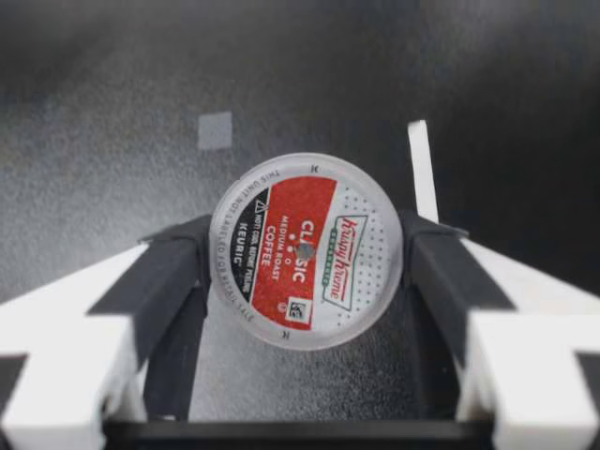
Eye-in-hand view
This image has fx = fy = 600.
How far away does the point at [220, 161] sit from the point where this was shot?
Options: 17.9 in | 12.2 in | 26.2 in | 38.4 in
12.2 in
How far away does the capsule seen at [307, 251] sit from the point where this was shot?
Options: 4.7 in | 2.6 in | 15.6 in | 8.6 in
4.7 in
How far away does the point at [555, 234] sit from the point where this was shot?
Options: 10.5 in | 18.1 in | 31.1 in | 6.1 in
10.5 in
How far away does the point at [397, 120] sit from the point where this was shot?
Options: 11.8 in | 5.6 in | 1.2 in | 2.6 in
11.8 in
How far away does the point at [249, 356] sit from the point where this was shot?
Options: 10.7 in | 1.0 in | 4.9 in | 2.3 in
10.7 in
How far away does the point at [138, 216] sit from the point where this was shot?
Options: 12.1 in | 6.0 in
12.1 in
